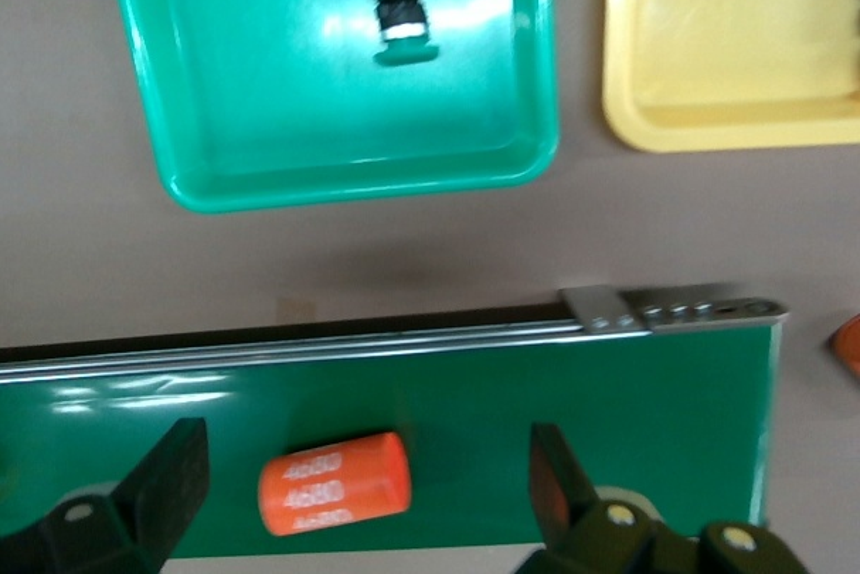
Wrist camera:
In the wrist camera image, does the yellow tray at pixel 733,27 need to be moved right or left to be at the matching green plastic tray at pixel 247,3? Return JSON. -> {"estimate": "left"}
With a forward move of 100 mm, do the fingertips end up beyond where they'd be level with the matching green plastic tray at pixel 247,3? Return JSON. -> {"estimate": false}
